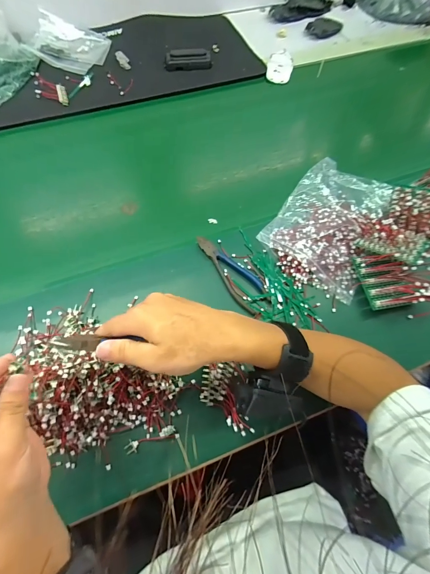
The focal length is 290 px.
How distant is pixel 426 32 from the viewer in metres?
0.796

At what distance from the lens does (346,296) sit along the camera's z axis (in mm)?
440

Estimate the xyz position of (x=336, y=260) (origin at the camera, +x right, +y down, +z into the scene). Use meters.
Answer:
(0.189, -0.040, 0.445)

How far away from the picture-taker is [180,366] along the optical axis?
248mm

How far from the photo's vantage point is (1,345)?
39.8 centimetres

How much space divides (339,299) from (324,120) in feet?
1.553

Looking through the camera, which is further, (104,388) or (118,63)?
(118,63)

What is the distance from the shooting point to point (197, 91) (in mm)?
647

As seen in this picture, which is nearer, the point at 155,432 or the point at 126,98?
the point at 155,432

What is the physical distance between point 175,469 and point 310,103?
76.5 centimetres

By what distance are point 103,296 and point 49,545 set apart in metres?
0.279

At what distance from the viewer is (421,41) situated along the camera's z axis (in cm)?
78.4

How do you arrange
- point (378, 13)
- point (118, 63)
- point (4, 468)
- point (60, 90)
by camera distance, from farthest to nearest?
point (378, 13), point (118, 63), point (60, 90), point (4, 468)

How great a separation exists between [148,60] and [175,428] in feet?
2.627

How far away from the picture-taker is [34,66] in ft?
2.144

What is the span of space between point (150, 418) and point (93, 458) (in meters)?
0.078

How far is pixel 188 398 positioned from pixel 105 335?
15.4 cm

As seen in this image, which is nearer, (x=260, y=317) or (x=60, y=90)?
(x=260, y=317)

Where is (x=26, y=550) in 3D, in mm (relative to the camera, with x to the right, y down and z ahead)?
(-149, 207, 226)

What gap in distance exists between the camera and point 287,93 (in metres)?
0.667

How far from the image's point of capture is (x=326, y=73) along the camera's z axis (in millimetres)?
702

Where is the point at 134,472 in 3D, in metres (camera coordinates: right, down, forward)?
(-0.097, 0.222, 0.345)

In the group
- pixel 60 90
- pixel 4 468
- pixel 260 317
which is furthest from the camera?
pixel 60 90
